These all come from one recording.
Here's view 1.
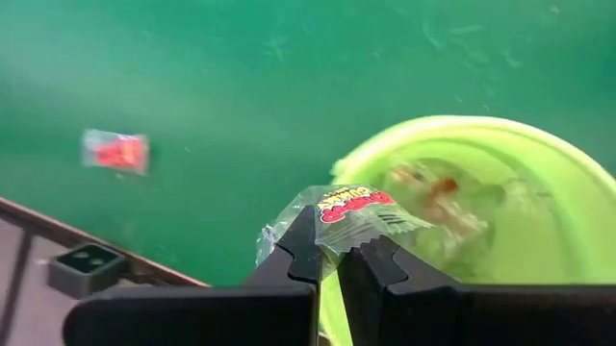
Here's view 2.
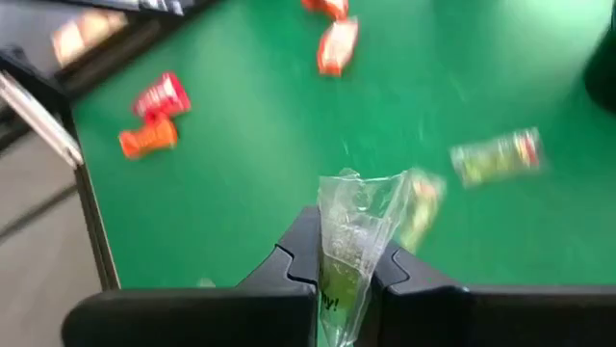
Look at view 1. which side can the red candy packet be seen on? left
